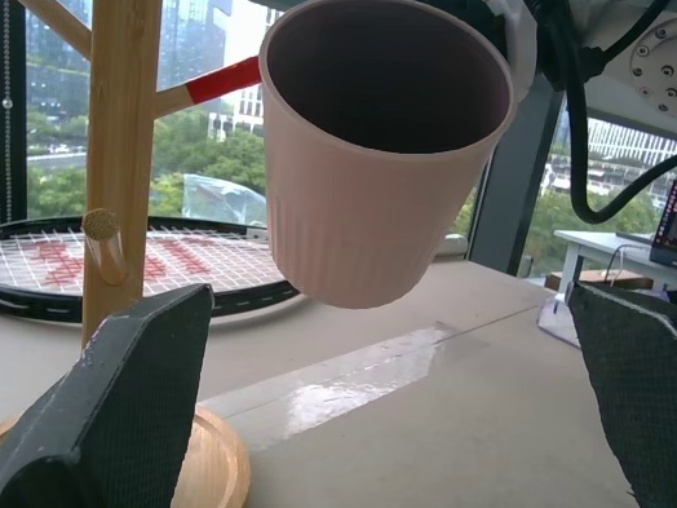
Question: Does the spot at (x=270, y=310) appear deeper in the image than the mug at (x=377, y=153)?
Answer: Yes

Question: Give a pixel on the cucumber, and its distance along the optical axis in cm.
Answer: I can't find the cucumber in this picture.

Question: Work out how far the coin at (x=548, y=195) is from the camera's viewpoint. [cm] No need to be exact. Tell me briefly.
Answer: I can't find the coin in this picture.

